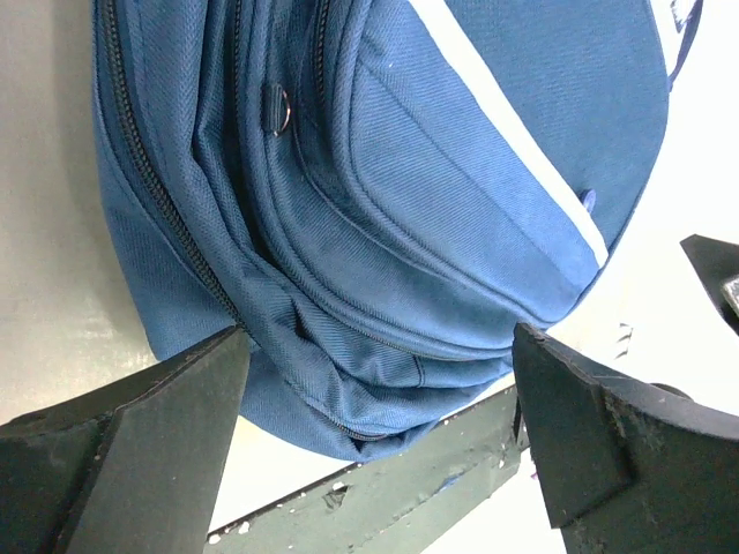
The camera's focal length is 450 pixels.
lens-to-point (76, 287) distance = 160mm.
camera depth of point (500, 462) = 462mm.
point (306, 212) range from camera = 134mm.
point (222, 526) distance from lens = 230mm.
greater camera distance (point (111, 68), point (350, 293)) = Point (350, 293).
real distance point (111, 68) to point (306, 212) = 61mm.
